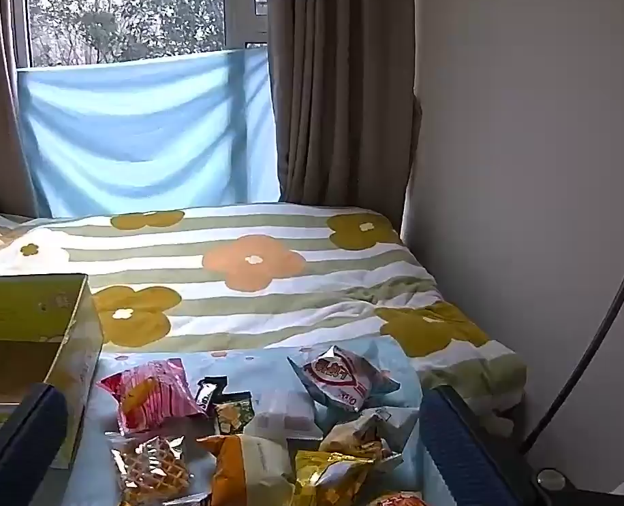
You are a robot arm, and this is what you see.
[request] Along the viewing direction, how far away is the surface at (274, 27), in m? Reply in plain English.
[reply] It's roughly 1.42 meters from the lens.
[request] Give me the depth of the surface at (28, 227). In m, please. Reply in plain English.
[reply] That's 1.28 meters.
[request] How distant is the surface at (28, 227) from the surface at (390, 502), in m? Reply in plain English.
[reply] That's roughly 1.50 meters.
[request] What's nearer the camera in this picture, the surface at (264, 235) or the surface at (390, 502)? Reply in plain English.
[reply] The surface at (390, 502) sits closer.
[request] How far does the camera sit from the surface at (11, 135), in m? Reply in plain English.
[reply] The surface at (11, 135) sits about 1.32 meters away.
